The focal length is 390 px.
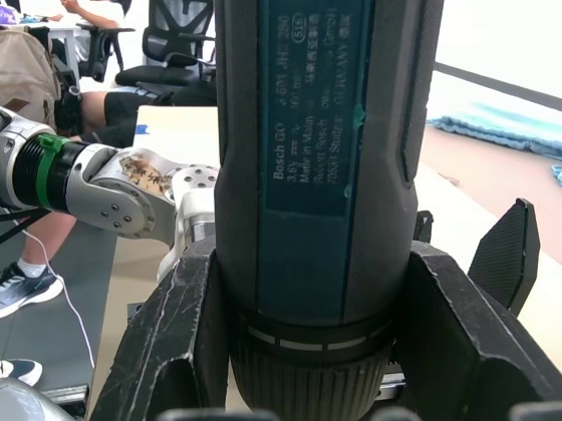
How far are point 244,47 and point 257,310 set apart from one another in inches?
1.76

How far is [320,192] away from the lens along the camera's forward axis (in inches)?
2.41

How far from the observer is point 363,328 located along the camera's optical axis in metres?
0.072

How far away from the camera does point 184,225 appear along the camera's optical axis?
0.616 ft

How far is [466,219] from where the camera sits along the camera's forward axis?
41.7 cm

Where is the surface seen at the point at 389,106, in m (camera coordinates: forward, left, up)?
(0.058, -0.016, 0.015)

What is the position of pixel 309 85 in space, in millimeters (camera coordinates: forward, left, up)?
(58, -4, 18)

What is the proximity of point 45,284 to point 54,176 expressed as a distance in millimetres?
1154

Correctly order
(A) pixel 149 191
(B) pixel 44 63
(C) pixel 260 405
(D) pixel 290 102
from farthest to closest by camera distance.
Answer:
(B) pixel 44 63 > (A) pixel 149 191 > (C) pixel 260 405 > (D) pixel 290 102

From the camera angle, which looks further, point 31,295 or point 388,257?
point 31,295

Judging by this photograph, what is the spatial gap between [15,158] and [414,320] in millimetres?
296

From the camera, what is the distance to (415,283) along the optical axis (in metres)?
0.074

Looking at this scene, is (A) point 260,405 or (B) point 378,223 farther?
(A) point 260,405

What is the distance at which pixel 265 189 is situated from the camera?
0.206ft

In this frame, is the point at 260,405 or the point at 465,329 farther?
the point at 260,405

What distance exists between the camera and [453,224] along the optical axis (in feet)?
1.331

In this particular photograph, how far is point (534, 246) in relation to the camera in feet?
0.446

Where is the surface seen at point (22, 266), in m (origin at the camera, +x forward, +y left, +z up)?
(1.223, 0.800, -0.173)

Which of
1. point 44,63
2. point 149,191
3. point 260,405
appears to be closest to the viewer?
point 260,405

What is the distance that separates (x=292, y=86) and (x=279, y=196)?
17 millimetres

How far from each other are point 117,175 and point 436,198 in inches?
13.52

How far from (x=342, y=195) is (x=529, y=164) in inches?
25.18

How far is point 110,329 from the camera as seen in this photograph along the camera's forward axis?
0.841 feet
